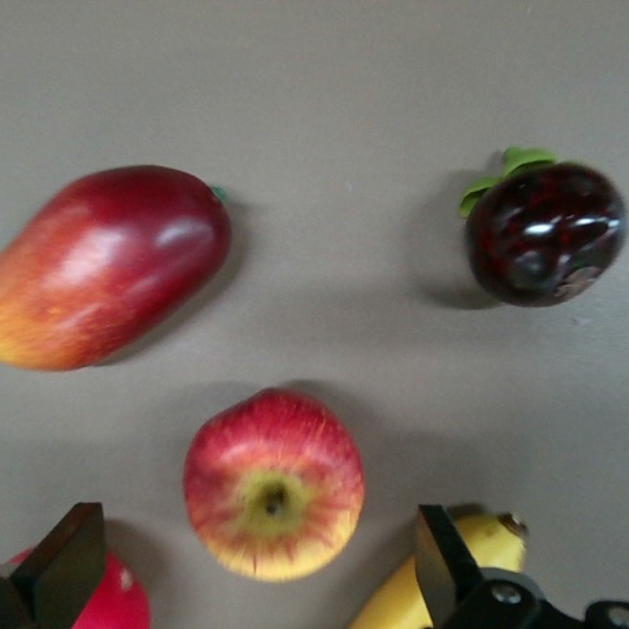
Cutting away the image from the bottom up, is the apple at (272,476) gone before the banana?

no

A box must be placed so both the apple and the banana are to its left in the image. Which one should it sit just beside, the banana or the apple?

the banana

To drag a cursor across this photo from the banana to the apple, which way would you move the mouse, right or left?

left

